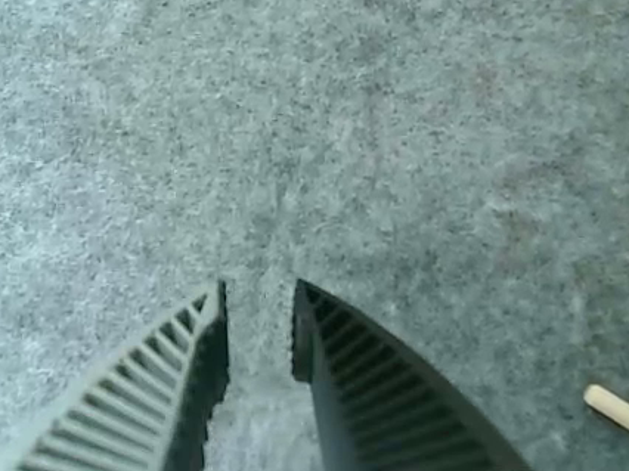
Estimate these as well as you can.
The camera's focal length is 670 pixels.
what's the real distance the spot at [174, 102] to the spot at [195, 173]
Close to 2.4 cm.
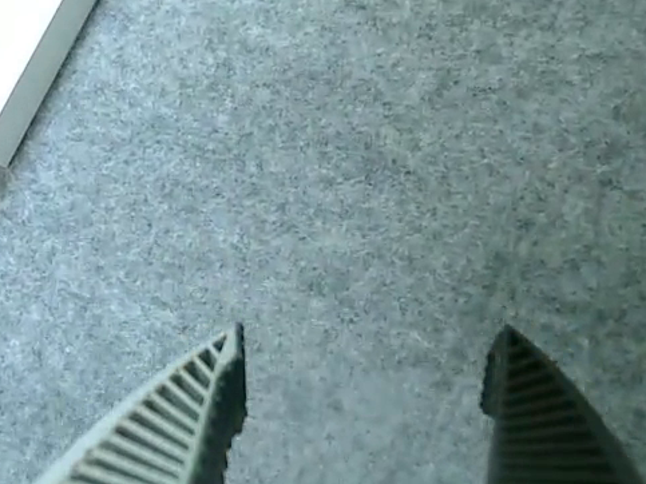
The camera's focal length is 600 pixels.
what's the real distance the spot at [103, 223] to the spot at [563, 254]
Close to 19.7 cm.
